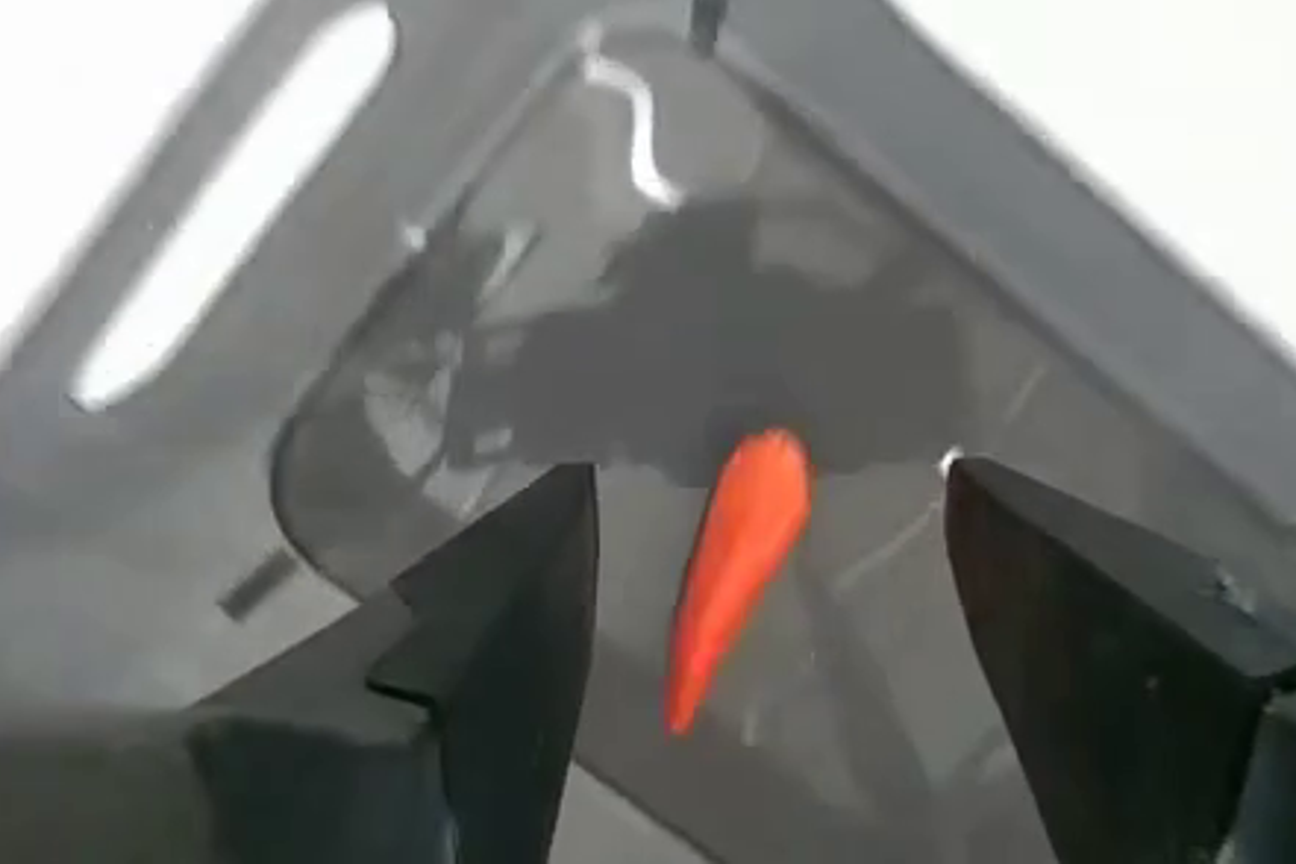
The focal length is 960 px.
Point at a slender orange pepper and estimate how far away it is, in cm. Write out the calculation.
Pixel: (759, 506)
Endpoints: (667, 691), (794, 437)
Apparent size = √((794 − 667)² + (691 − 437)²) = 284 px
Real size ≈ 5.3 cm
Distance from the camera = focal length × real size / apparent size = 960 × 5.3 / 284 = 17.9 cm
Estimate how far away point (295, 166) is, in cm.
16.7
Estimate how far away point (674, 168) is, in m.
0.17
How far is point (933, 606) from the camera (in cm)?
17.9
